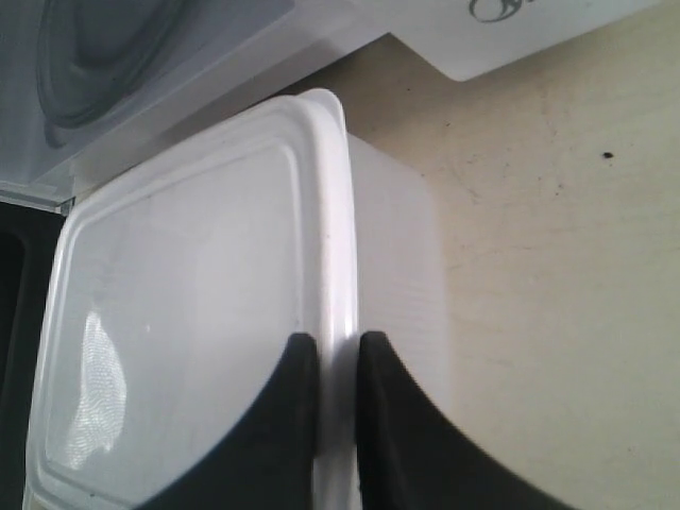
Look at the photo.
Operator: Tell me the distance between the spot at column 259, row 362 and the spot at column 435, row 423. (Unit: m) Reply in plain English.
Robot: ~0.077 m
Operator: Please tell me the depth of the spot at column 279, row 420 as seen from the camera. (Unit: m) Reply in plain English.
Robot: Looks like 0.082 m.
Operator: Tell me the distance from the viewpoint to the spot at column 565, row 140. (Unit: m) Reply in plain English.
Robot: I'd estimate 0.154 m.
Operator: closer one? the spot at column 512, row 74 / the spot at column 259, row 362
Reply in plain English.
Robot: The spot at column 259, row 362, I think.
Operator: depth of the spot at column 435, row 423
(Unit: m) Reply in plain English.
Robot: I'd estimate 0.079 m.
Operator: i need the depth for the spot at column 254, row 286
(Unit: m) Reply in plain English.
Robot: That's 0.154 m.
